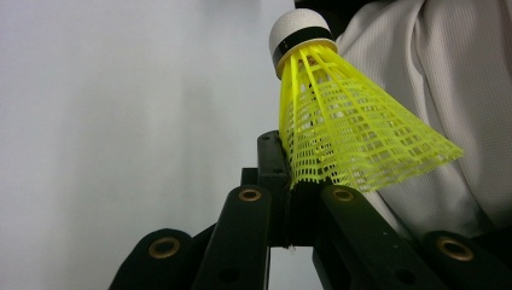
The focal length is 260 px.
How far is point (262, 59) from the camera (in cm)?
29.4
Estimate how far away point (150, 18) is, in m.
0.283
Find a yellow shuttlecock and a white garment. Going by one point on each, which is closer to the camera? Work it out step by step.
Yellow shuttlecock: pixel (358, 141), depth ≈ 8.2 cm
White garment: pixel (429, 46), depth ≈ 27.1 cm
Compare the depths: 8.2 < 27.1
Answer: yellow shuttlecock
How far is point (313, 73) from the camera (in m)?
0.094
